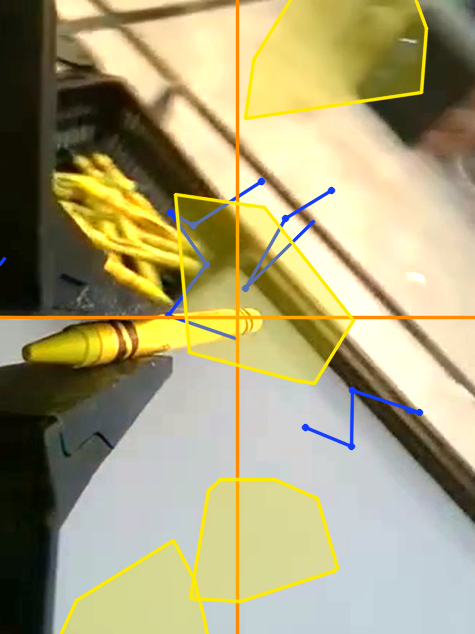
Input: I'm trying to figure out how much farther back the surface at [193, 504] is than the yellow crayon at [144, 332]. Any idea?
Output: 173 millimetres
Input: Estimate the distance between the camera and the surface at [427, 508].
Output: 351 millimetres
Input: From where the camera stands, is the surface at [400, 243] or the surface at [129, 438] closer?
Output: the surface at [129, 438]
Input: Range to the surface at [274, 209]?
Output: 1761 millimetres
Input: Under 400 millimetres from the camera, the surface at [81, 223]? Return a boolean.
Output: true
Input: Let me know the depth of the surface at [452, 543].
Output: 349 millimetres
